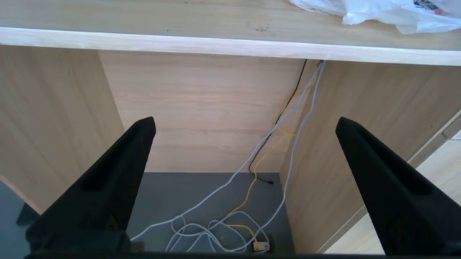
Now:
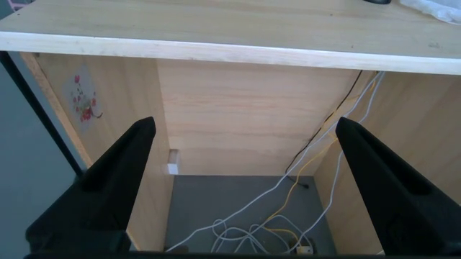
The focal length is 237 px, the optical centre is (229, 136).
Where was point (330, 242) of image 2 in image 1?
[289, 238]
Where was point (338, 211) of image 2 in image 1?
[295, 207]
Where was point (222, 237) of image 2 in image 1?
[180, 233]
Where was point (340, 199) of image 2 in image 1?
[297, 195]
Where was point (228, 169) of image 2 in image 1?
[192, 165]
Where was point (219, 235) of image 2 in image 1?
[177, 231]
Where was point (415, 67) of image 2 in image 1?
[226, 46]
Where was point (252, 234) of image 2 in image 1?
[210, 229]
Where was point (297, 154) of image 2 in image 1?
[258, 150]
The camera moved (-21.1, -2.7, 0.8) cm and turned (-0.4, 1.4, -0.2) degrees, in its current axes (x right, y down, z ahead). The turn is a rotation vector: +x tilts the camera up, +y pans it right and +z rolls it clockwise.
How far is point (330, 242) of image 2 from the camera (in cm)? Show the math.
Same point in image 1: (289, 238)
Lens distortion: small
Without the rotation = (289, 238) rotated by (0.4, -1.4, 0.2) degrees = (282, 236)
Shift in x = 282 − 330 = -48 px
Pixels from centre = 282 − 229 = 53 px
Depth = (focal length × move right − pixels from centre × move ahead) ÷ shift = (237 × (-21.1) − 53 × 0.8) ÷ (-48) = (-5000.7 − 42.4) ÷ (-48) = -5043.1 ÷ (-48) = 105.1 cm
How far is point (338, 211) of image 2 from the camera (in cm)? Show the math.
Same point in image 1: (295, 207)
Lens distortion: small
Without the rotation = (295, 207) rotated by (0.4, -1.4, 0.2) degrees = (288, 205)
Shift in x = 288 − 338 = -50 px
Pixels from centre = 288 − 229 = 59 px
Depth = (focal length × move right − pixels from centre × move ahead) ÷ shift = (237 × (-21.1) − 59 × 0.8) ÷ (-50) = (-5000.7 − 47.2) ÷ (-50) = -5047.9 ÷ (-50) = 101.0 cm
